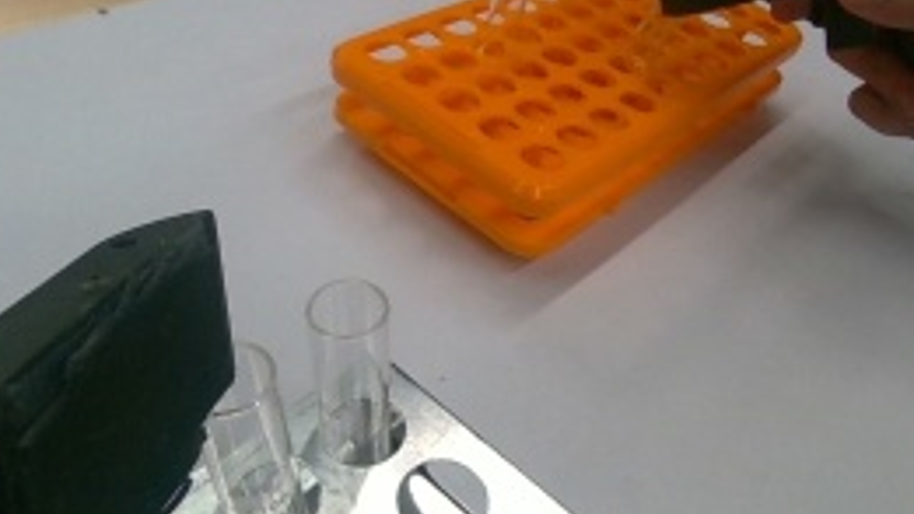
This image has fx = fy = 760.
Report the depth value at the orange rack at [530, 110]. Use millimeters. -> Close to 322 mm.
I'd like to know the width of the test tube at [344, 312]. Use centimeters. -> About 1.4 cm.
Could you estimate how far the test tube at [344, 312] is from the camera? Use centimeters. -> The test tube at [344, 312] sits about 14.3 cm away.
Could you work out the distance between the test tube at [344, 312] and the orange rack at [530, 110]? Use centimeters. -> Close to 19.4 cm.
